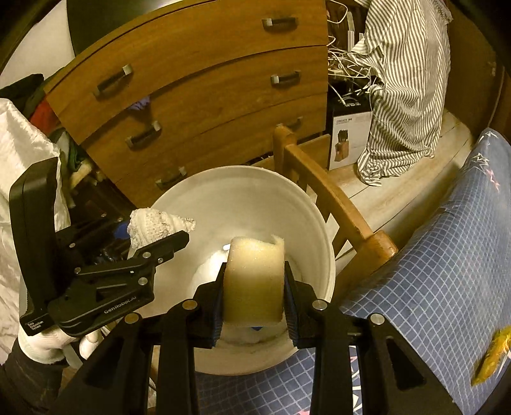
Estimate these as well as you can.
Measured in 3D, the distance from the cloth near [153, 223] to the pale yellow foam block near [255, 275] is 11 cm.
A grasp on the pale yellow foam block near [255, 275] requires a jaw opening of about 3 cm.
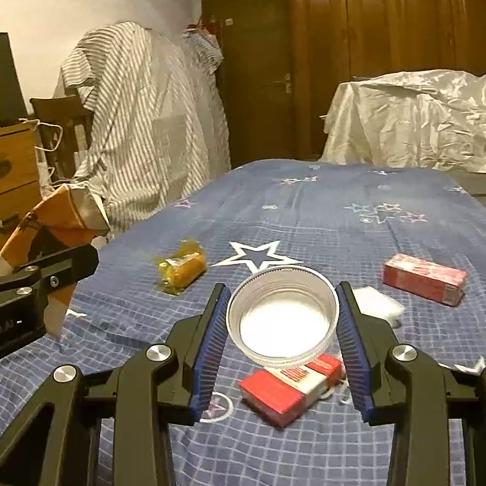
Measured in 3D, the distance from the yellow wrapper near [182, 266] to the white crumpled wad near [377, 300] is 29 cm.
